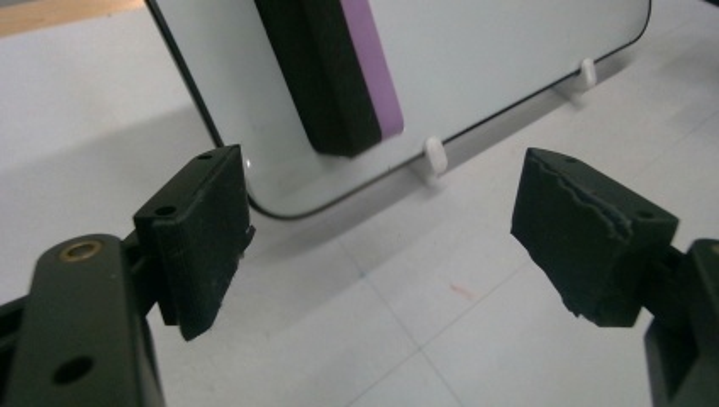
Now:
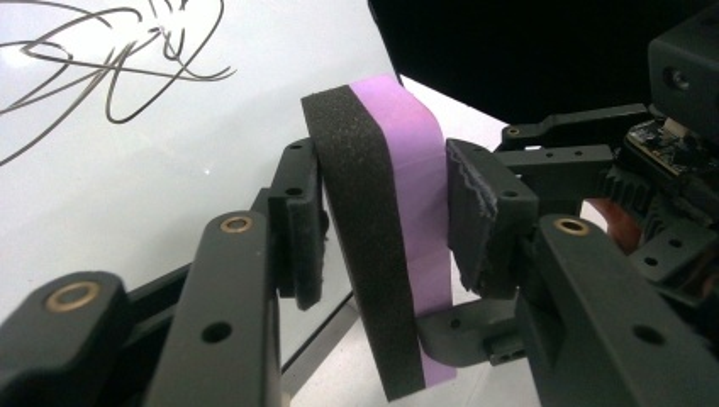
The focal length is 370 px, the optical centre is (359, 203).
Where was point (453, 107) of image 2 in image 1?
out of view
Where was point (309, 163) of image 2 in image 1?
on the gripper
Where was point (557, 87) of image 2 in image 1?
out of view
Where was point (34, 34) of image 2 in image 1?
out of view
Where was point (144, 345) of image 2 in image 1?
on the gripper
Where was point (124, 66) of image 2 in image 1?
out of view
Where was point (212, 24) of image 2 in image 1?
out of view
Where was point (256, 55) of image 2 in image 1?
out of view
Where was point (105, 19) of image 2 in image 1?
out of view
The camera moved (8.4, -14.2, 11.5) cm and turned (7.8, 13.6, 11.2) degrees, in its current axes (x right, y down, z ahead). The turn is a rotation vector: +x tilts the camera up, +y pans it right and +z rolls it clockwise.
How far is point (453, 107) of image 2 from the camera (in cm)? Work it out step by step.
Match in image 1: out of view, so can't triangulate
Depth: about 45.4 cm
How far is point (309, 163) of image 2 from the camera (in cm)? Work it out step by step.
Match in image 1: it moves with the camera, so can't triangulate
Depth: about 9.6 cm
